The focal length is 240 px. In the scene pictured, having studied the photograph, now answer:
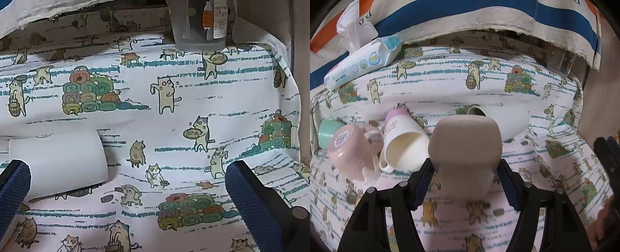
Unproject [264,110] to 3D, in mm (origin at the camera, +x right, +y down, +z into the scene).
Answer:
(177, -20, 351)

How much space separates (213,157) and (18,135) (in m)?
0.286

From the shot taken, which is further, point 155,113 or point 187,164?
point 187,164

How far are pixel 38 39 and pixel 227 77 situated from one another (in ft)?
1.161

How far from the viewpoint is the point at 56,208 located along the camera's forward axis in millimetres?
260

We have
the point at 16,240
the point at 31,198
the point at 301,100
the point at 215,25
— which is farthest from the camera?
the point at 301,100

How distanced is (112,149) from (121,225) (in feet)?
0.419

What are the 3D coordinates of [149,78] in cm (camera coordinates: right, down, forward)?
(-0.7, -5.9, 29.5)

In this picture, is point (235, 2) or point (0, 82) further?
point (235, 2)

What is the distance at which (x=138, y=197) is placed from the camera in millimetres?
290

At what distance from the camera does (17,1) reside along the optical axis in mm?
218

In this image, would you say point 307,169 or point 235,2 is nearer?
point 307,169

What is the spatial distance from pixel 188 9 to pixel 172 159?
21.3cm

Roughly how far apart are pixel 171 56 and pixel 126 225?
0.692ft

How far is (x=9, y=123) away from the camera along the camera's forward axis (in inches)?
11.16

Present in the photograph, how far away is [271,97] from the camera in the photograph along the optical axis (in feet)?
1.131

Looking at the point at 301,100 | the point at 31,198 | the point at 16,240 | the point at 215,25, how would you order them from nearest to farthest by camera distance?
the point at 16,240 < the point at 31,198 < the point at 215,25 < the point at 301,100

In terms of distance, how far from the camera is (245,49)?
1.015 feet

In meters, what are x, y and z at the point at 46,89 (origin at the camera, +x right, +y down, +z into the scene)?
(-0.140, -0.046, 0.281)

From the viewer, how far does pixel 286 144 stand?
1.168 feet

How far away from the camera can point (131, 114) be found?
313mm

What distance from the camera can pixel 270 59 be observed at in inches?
12.46

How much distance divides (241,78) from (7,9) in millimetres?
366
